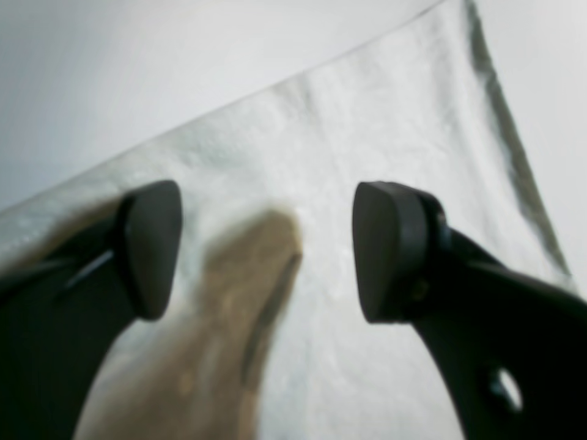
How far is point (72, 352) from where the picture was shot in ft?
0.21

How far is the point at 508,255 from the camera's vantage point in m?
0.27

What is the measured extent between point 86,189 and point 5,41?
66 mm

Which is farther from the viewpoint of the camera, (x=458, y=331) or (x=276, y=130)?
(x=276, y=130)

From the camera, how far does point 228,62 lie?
0.17m

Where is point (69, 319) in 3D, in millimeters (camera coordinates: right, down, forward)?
(-45, 20, 63)

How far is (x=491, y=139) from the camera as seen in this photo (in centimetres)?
26.3

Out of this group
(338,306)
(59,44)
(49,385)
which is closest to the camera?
(49,385)

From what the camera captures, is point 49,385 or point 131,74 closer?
point 49,385

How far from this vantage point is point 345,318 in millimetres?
192

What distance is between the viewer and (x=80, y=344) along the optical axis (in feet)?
0.22

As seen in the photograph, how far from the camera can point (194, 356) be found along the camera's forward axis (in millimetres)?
148

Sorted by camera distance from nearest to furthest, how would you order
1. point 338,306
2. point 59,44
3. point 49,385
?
point 49,385, point 59,44, point 338,306

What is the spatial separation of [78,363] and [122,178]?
95mm

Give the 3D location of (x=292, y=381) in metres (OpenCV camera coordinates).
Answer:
(-0.001, 0.083, 0.171)

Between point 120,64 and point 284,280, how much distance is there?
0.13 meters

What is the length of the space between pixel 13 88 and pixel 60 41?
0.03 m

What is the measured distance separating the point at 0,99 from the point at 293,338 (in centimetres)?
16.8

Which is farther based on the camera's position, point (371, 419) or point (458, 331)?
point (371, 419)

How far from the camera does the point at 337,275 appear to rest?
0.633 feet

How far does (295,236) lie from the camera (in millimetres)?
182

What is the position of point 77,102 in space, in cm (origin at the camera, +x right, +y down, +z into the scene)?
(-9.3, -5.1, 13.6)
